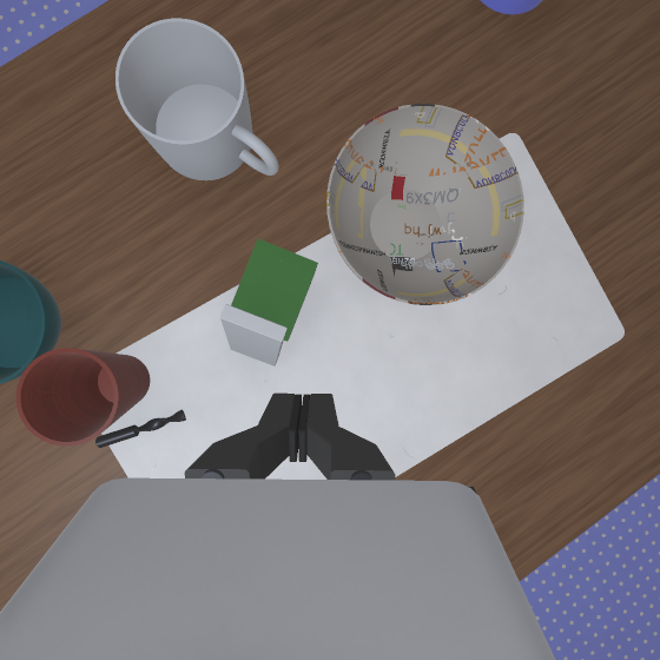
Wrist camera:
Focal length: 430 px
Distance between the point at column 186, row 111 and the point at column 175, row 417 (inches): 11.3
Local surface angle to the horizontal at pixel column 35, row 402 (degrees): 84
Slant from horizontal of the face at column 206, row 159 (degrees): 89
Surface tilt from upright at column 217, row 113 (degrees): 90
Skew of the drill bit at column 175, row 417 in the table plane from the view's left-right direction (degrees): 18
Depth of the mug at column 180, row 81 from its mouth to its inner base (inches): 3.2
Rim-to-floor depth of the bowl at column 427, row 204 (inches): 2.7
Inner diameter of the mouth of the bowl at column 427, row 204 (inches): 6.3
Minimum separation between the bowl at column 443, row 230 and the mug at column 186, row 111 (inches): 1.9
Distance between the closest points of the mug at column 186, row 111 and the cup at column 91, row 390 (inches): 6.5
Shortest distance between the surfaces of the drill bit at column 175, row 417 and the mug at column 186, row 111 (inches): 8.5
